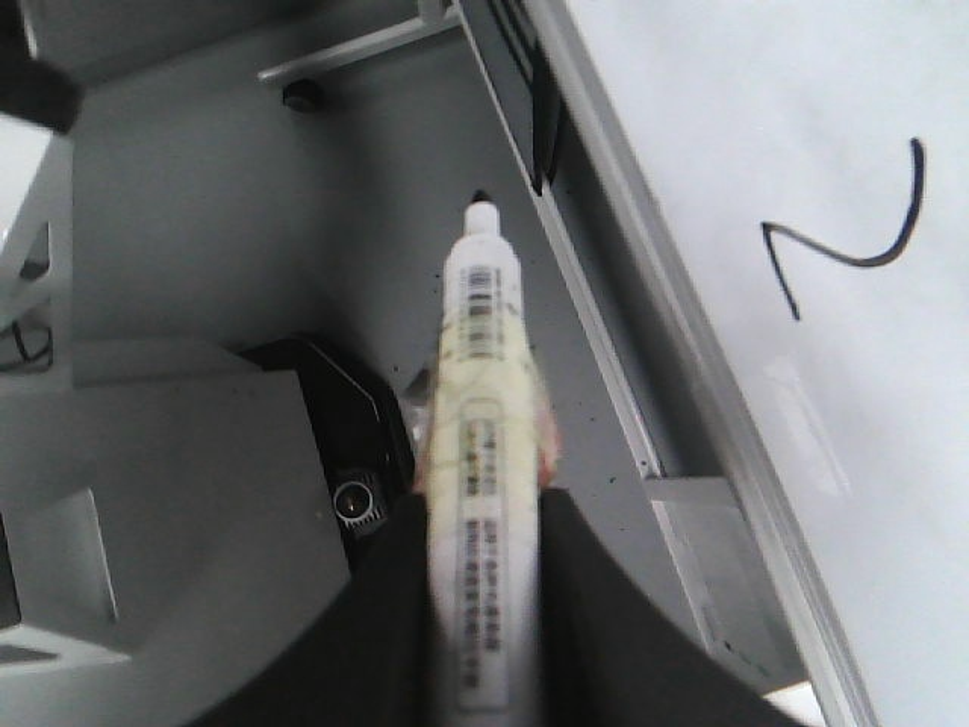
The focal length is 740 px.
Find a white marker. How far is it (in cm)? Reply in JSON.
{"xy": [480, 349], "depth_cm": 11.7}
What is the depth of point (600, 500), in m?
1.093
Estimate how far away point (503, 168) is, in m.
1.198
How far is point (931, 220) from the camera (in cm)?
20.6
